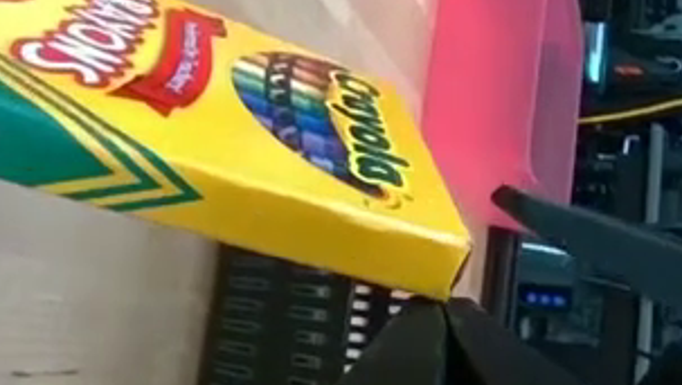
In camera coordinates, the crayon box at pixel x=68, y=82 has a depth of 10.1 cm.
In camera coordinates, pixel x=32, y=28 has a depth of 11.3 cm.
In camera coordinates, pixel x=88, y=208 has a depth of 19.3 cm.
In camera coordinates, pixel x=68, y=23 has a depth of 12.1 cm.
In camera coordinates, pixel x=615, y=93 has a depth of 274.4 cm.
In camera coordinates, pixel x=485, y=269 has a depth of 66.8 cm.
